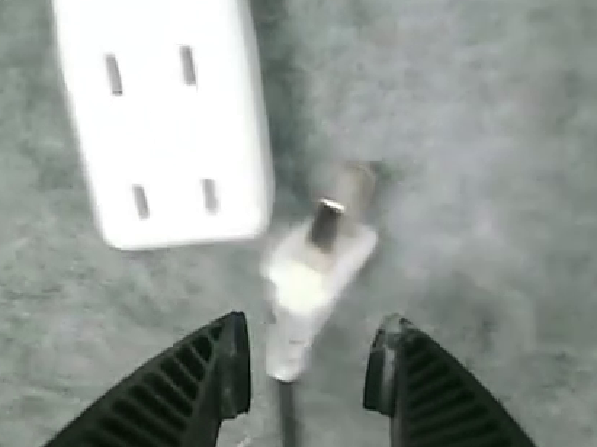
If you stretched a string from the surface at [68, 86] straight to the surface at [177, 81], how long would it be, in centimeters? 1.8
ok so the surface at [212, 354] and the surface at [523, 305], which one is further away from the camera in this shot surface at [523, 305]
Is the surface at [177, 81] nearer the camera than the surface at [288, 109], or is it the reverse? surface at [177, 81]
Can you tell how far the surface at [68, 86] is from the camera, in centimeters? 10.7
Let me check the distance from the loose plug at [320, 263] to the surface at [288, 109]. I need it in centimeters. 3.1
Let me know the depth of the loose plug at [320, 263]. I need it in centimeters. 12.7
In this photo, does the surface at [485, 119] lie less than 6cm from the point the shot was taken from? no
